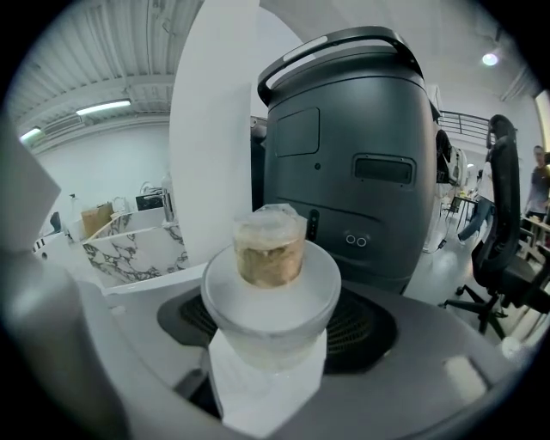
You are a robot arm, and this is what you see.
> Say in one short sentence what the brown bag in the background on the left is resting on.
The brown bag is resting on a white counter with a marble pattern.
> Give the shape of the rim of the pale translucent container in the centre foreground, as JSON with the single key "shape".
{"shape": "round"}
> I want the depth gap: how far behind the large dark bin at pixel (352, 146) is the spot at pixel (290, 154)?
0.120 m
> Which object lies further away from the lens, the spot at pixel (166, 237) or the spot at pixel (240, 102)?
The spot at pixel (166, 237)
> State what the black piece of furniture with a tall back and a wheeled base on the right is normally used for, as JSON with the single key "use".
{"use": "sitting"}
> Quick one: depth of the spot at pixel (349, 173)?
0.255 m
